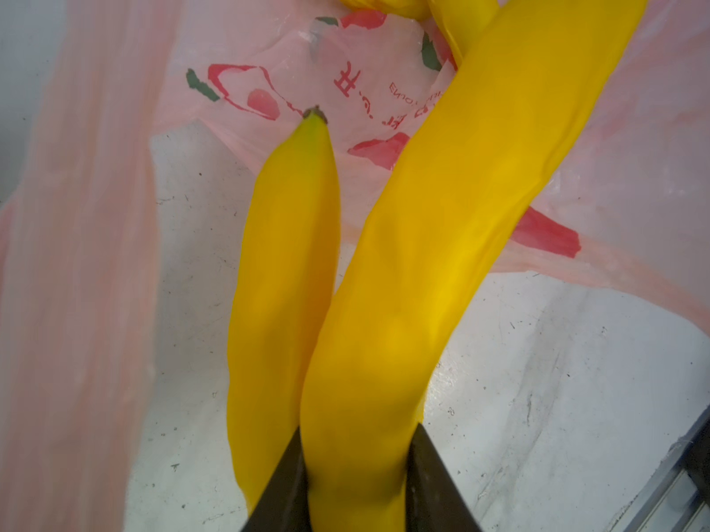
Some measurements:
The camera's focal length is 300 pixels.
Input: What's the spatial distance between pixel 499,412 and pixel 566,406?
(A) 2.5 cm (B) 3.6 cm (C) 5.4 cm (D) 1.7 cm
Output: C
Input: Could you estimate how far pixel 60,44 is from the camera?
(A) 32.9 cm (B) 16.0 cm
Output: B
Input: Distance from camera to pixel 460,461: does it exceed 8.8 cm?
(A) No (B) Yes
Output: B
